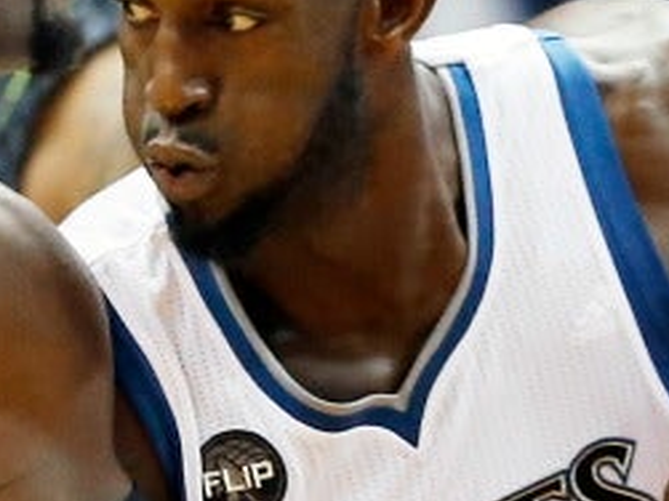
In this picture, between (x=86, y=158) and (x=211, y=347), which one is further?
(x=86, y=158)

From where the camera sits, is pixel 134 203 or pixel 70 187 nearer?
pixel 134 203

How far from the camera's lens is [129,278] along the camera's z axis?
7950mm

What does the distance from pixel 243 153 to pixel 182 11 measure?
0.19 metres

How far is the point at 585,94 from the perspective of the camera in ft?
26.7

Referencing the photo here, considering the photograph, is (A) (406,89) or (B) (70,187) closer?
(A) (406,89)

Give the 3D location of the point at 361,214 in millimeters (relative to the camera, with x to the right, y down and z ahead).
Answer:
(30, -41, 7870)

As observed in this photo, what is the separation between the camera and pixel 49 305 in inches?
286

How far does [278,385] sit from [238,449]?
0.10 metres

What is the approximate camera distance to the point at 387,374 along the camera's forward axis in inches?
315

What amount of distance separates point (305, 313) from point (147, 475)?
0.33 metres

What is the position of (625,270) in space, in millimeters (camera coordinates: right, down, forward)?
(334, 23, 7951)

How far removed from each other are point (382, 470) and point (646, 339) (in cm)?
34

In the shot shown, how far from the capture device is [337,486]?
7914mm

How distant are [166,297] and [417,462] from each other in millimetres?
346

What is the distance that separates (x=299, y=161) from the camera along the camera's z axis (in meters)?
7.62

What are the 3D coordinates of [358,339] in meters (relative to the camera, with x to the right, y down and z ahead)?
(0.03, 0.10, 8.04)

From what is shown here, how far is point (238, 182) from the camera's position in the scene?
24.7 feet

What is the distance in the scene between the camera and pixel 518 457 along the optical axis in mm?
7950

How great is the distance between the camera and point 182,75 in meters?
7.39

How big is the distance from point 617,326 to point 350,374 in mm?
315
